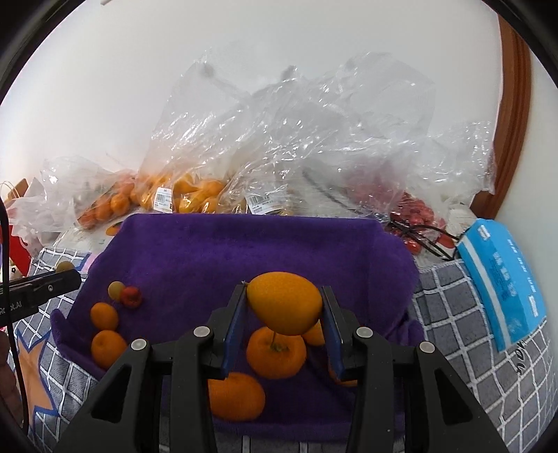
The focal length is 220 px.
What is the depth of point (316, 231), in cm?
23.4
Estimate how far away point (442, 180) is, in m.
0.260
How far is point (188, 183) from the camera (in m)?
0.286
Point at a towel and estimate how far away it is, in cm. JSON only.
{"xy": [187, 263], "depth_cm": 22.8}
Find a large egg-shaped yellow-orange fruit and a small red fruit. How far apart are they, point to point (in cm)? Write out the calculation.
Large egg-shaped yellow-orange fruit: pixel (285, 301), depth ≈ 9.7 cm
Small red fruit: pixel (130, 296), depth ≈ 17.2 cm
Difference in the image plane ≈ 15.8 cm
Depth difference = 17.2 - 9.7 = 7.5 cm
Distance = sqrt(difference in the image plane^2 + depth difference^2) = sqrt(15.8^2 + 7.5^2) = 17.5 cm
